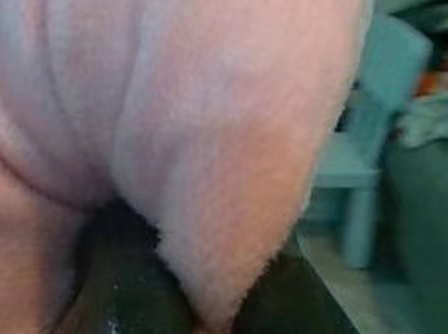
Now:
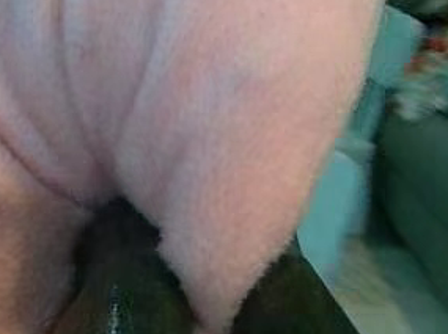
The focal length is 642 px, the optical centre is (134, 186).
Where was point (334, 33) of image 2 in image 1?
moved
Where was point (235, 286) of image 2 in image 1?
moved
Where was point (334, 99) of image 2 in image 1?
moved
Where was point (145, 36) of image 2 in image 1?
moved
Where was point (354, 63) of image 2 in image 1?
moved
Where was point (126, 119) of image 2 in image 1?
moved
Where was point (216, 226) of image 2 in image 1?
moved
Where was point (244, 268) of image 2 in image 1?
moved
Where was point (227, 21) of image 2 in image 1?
moved
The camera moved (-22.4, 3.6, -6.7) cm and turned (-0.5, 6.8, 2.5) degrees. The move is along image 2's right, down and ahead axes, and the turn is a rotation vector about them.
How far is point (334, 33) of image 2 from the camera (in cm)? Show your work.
In image 1: it moved, so can't triangulate
Depth: about 7.7 cm
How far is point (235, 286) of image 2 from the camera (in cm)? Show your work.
In image 1: it moved, so can't triangulate
Depth: about 6.8 cm
